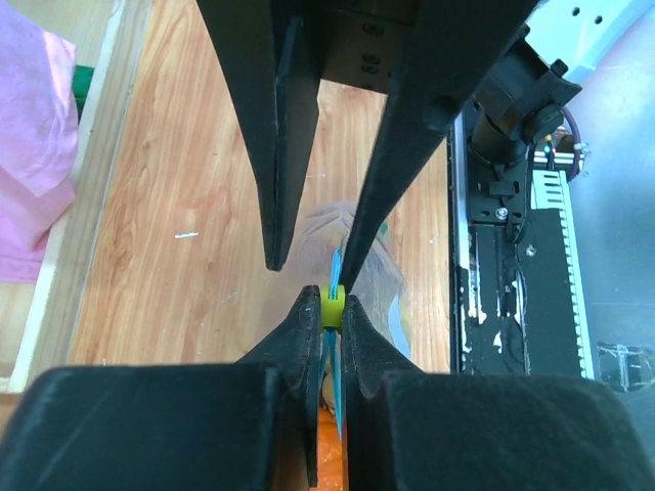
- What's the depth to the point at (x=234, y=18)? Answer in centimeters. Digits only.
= 9.0
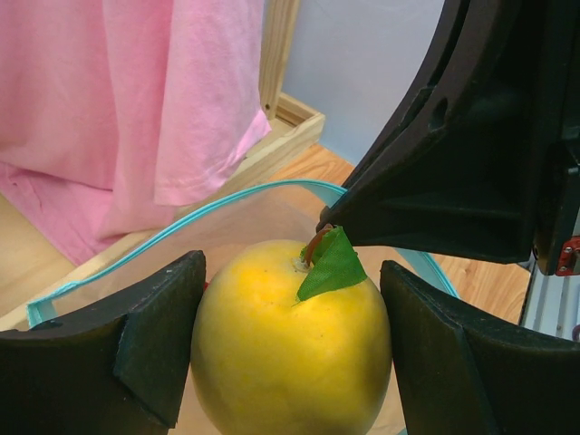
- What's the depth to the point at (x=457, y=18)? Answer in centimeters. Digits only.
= 9.8
